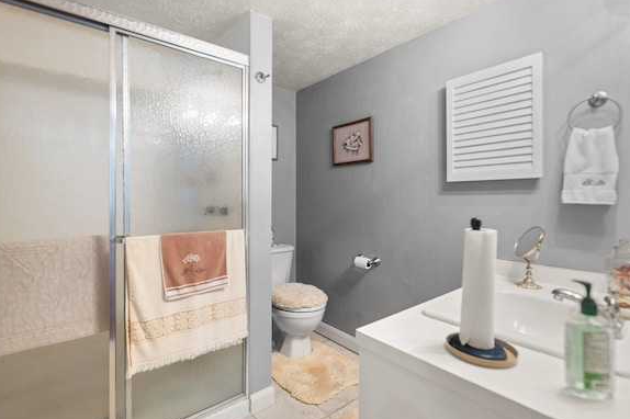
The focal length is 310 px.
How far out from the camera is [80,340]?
120 centimetres

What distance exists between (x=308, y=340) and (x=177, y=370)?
1.06 meters

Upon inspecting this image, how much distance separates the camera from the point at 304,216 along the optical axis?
286cm

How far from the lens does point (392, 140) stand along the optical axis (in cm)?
211

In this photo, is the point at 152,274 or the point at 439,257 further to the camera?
the point at 439,257

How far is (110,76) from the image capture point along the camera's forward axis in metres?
1.23

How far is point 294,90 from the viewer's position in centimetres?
289

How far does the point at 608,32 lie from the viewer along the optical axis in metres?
1.30

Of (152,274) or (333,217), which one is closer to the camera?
(152,274)

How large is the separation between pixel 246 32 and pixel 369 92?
977 millimetres

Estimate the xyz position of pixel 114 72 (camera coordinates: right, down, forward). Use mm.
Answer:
(-842, -573, 1235)

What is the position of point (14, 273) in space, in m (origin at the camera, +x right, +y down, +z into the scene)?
(-1.08, 0.23, 1.06)

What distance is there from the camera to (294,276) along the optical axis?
2.94 metres

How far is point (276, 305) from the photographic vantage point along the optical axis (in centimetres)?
210

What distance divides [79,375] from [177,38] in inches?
59.3

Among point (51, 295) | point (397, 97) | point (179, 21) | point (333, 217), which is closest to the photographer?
point (51, 295)

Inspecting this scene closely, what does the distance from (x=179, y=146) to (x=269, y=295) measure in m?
0.95

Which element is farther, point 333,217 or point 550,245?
point 333,217

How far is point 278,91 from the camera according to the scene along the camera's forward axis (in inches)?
110

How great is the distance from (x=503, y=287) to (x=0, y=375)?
202 centimetres

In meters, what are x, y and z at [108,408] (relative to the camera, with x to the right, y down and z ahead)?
(-0.87, 0.84, 1.27)

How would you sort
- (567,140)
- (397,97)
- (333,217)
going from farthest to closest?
(333,217)
(397,97)
(567,140)

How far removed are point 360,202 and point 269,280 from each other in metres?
0.96
